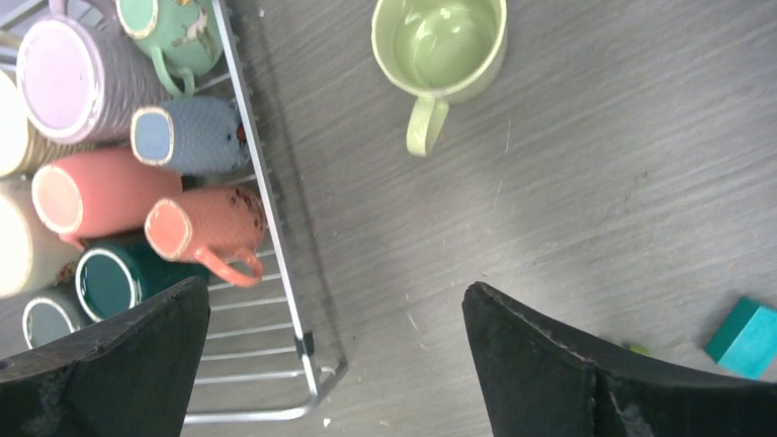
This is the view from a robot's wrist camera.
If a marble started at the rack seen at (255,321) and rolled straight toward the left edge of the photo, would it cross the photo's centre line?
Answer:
no
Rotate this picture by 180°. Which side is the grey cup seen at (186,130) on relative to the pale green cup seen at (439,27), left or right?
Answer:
right
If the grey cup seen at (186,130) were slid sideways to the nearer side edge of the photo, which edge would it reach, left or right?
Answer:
left
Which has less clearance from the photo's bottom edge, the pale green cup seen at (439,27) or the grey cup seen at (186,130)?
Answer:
the grey cup
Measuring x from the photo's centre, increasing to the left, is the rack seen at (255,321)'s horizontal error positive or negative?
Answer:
positive
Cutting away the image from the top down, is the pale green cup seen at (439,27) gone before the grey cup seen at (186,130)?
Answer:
yes
